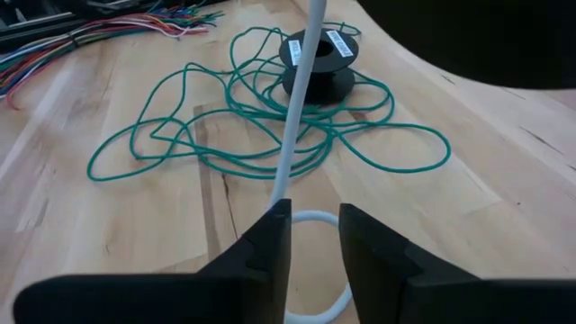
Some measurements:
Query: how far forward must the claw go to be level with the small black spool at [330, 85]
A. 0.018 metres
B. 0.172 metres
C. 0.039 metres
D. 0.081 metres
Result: B. 0.172 metres
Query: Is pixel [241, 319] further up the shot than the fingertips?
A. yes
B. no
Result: B. no
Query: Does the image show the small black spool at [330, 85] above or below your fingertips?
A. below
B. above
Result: B. above
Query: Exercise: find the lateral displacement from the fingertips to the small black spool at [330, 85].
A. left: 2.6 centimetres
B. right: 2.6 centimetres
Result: B. right: 2.6 centimetres
